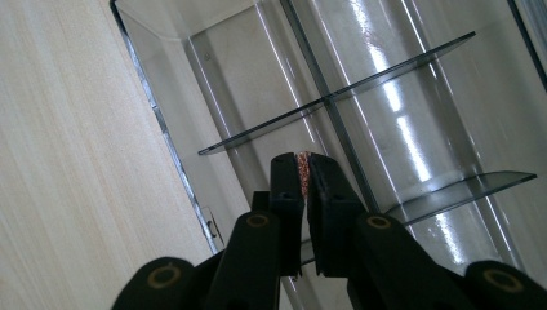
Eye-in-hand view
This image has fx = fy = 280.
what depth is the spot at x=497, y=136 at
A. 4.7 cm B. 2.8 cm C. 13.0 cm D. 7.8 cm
C.
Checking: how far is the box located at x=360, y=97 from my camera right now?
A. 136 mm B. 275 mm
A.
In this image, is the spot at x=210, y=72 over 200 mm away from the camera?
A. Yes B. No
B.
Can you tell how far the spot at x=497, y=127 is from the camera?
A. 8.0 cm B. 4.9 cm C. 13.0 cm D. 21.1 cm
C.
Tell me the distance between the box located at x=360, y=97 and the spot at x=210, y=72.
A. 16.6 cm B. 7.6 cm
B.
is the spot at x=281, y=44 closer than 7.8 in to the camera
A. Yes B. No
A.
